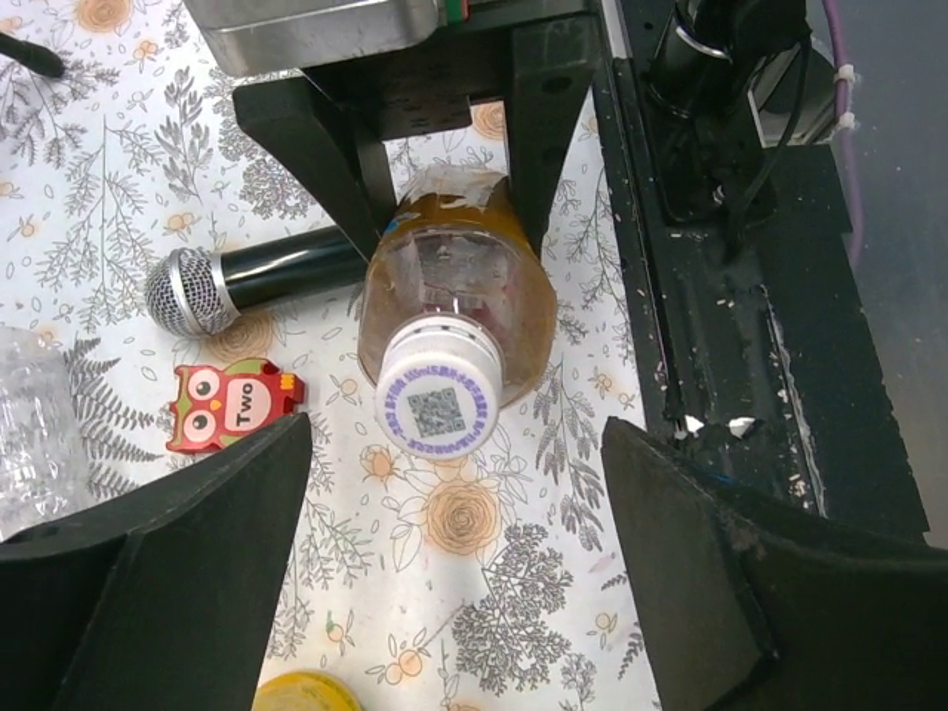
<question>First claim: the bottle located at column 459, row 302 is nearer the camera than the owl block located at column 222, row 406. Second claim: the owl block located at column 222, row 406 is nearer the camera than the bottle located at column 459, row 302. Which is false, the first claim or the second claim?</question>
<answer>The second claim</answer>
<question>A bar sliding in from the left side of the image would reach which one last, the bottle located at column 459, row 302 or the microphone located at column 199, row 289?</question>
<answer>The bottle</answer>
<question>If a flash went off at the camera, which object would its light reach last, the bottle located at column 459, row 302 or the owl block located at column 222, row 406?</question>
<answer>The owl block</answer>
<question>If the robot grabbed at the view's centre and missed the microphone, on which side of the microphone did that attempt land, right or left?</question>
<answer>Right</answer>
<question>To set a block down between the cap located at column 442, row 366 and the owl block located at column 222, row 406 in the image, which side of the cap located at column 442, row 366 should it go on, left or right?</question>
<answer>Left</answer>
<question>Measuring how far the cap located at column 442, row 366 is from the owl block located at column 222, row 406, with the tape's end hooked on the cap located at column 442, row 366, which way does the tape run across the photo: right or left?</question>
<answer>Left</answer>
